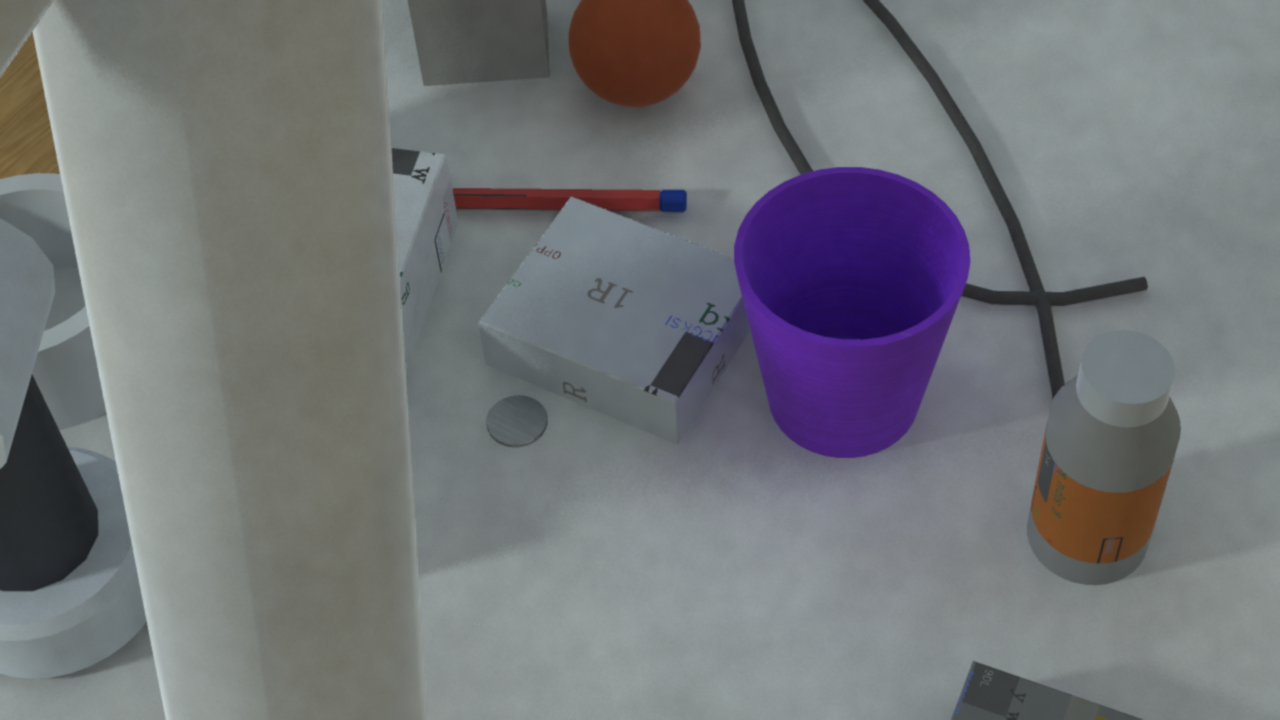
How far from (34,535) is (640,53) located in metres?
0.317

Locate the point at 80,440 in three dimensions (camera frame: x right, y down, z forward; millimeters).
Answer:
(-217, 31, 775)

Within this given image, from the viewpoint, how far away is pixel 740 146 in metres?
0.852

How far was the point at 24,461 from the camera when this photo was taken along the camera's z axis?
25.47 inches

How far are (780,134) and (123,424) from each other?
0.495 m

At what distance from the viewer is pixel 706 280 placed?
2.533ft

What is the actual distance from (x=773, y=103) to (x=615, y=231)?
11.4 cm

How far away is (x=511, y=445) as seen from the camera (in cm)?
76.2

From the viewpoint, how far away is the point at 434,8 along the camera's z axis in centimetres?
84.7

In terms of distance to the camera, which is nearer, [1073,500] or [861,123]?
[1073,500]

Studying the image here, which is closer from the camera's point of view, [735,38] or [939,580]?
[939,580]

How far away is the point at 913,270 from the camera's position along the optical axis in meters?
0.743

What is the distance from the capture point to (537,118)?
86.8 cm

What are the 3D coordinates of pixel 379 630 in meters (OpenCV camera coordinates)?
(-0.057, 0.059, 0.435)

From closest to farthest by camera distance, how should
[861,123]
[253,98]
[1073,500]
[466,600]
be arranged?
[253,98]
[1073,500]
[466,600]
[861,123]

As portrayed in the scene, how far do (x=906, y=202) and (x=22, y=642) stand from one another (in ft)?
1.142

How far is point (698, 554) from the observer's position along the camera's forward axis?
0.730 m
